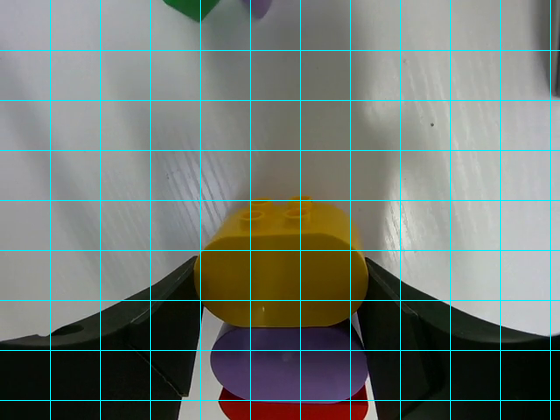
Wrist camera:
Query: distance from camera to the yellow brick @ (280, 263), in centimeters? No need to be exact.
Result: I'd say 11 cm.
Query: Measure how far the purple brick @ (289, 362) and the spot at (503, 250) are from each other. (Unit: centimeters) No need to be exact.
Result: The distance is about 11 cm.
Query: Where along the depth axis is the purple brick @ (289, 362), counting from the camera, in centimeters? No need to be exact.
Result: 13 cm.
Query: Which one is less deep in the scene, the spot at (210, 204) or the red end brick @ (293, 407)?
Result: Closer: the red end brick @ (293, 407)
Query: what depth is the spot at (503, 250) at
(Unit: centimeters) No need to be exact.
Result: The camera is 16 cm from the spot at (503, 250).
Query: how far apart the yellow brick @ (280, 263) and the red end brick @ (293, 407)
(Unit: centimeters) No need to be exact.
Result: They're about 6 cm apart.
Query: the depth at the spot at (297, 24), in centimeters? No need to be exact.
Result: Roughly 13 cm.
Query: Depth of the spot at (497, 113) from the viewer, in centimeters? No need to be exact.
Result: 14 cm or so.
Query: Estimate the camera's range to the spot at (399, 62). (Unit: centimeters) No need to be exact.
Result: The spot at (399, 62) sits about 14 cm away.
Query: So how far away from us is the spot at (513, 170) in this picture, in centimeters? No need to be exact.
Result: That's 15 cm.
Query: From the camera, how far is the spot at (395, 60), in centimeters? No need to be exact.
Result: Close to 14 cm.
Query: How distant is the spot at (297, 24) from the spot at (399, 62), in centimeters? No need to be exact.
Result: The distance is about 4 cm.
